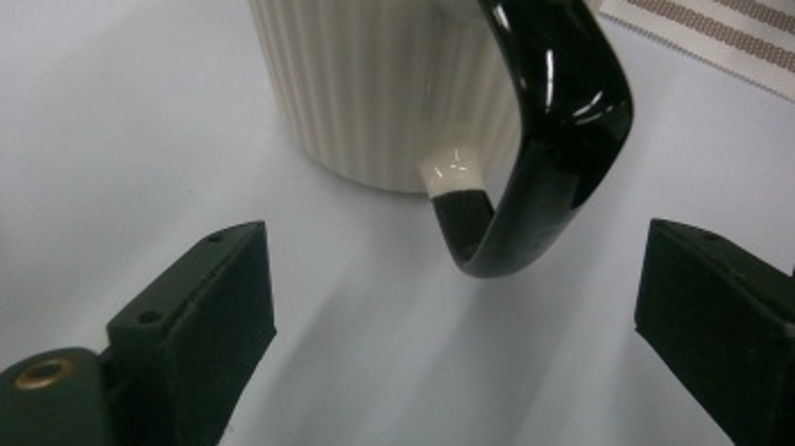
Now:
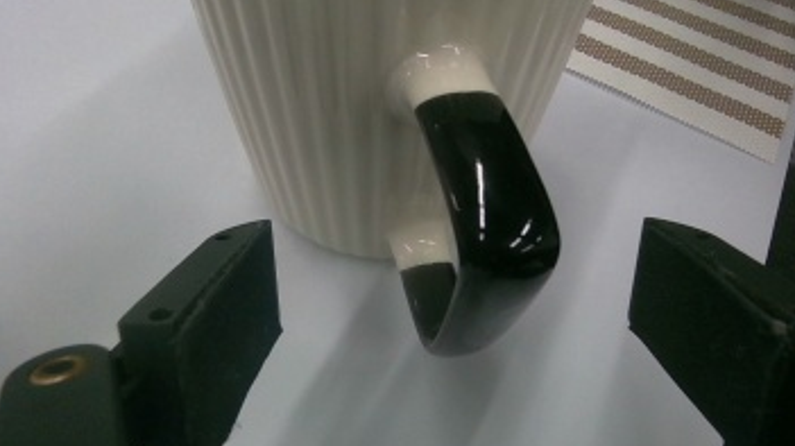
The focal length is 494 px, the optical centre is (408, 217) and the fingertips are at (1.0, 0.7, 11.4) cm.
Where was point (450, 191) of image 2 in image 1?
[514, 67]
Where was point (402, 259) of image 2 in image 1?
[432, 185]
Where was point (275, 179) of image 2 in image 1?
[302, 105]
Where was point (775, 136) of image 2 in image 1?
out of view
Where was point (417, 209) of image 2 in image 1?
[452, 132]
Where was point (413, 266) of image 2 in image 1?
[444, 192]
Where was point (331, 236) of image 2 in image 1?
[358, 167]
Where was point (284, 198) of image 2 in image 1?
[311, 126]
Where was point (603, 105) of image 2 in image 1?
[636, 51]
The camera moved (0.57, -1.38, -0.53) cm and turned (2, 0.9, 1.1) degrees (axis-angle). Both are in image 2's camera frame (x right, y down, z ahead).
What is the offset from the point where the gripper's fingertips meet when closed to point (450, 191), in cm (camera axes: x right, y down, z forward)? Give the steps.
Match in image 1: (514, 67)
Lens distortion: small
Without the rotation = (514, 67) rotated by (-2, -0.9, -1.1) degrees = (502, 84)
Shift in y = 84 - 191 = -107 px
Pixels from centre = 84 - 217 = -133 px
Depth = (focal length * move down - pixels from centre * move ahead) / shift = (494 * (-1.38) - (-133) * (-0.53)) / (-107) = (-681.72 - 70.49) / (-107) = -752.21 / (-107) = 7.0 cm
Right of the camera = (x - centre x) * depth / focal length = (450 - 408) * 7.0 / 494 = 0.6 cm
Down from the camera = (y - centre y) * depth / focal length = (191 - 217) * 7.0 / 494 = -0.4 cm
Offset = (right, down, depth) - fingertips = (0.6, -0.4, 7.0) - (1.0, 0.7, 11.4) = (-0.4, -1.1, -4.4) cm
Between the fingers? no
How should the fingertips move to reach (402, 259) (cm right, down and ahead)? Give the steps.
Match in image 1: (432, 185)
Lens distortion: small
Without the rotation = (432, 185) rotated by (-2, -0.9, -1.1) degrees = (424, 202)
Shift in y = 202 - 259 = -57 px
Pixels from centre = 202 - 217 = -15 px
Depth = (focal length * move down - pixels from centre * move ahead) / shift = (494 * (-1.38) - (-15) * (-0.53)) / (-57) = (-681.72 - 7.95) / (-57) = -689.67 / (-57) = 12.1 cm
Right of the camera = (x - centre x) * depth / focal length = (402 - 408) * 12.1 / 494 = -0.1 cm
Down from the camera = (y - centre y) * depth / focal length = (259 - 217) * 12.1 / 494 = 1.0 cm
Offset = (right, down, depth) - fingertips = (-0.1, 1.0, 12.1) - (1.0, 0.7, 11.4) = (-1.1, 0.3, 0.7) cm
Between the fingers? maybe
